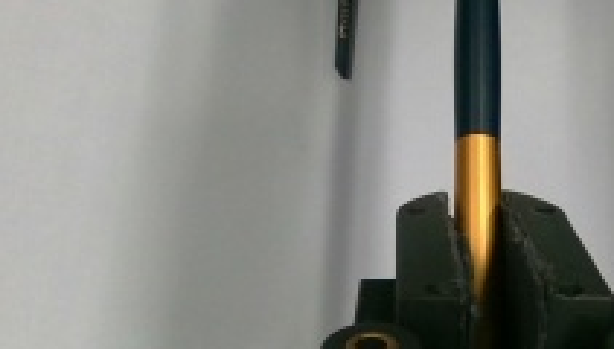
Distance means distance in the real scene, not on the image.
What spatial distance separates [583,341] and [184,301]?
183 millimetres

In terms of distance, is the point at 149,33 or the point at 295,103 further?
the point at 149,33

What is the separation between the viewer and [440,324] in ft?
0.244

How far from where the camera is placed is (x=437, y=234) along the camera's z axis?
89 millimetres

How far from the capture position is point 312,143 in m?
0.244

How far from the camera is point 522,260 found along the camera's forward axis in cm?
8.1

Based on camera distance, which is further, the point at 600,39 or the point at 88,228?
the point at 88,228

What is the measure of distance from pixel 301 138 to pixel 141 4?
94 mm

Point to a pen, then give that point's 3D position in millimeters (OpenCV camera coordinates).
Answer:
(472, 47), at (25, -19, 93)

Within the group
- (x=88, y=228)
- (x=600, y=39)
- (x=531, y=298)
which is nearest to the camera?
(x=531, y=298)

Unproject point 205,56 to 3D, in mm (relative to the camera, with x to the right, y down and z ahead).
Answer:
(-39, -47, 267)

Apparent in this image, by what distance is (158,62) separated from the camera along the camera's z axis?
270 mm

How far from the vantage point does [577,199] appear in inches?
8.39

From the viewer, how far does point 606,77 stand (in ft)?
0.739

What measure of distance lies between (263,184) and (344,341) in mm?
173

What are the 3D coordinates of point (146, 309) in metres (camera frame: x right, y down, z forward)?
(-0.056, 0.049, 0.238)

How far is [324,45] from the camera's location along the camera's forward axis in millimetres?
256

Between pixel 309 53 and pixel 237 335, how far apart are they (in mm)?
112
